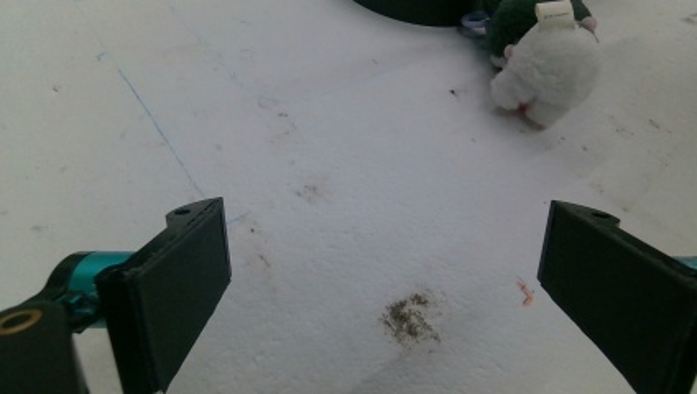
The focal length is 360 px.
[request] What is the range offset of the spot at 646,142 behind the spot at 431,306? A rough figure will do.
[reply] 3 inches.
